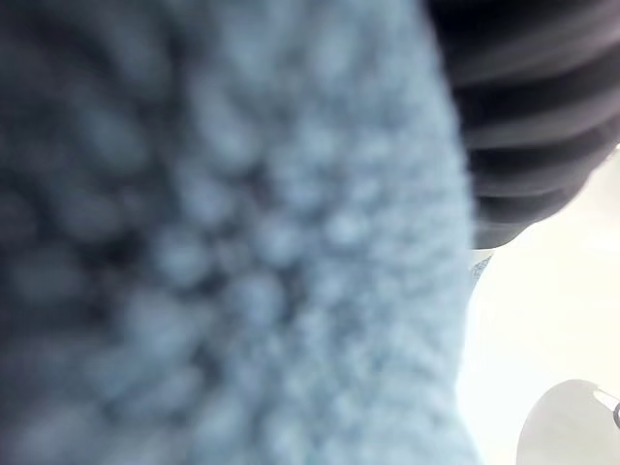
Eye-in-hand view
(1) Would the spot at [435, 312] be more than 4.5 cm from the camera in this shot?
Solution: Yep.
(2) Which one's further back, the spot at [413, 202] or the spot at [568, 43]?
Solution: The spot at [413, 202] is further away.
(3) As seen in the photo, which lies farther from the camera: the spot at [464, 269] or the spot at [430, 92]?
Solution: The spot at [464, 269], by depth.
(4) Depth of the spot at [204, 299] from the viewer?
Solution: That's 4.4 cm.
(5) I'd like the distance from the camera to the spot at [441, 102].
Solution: 6.2 cm.
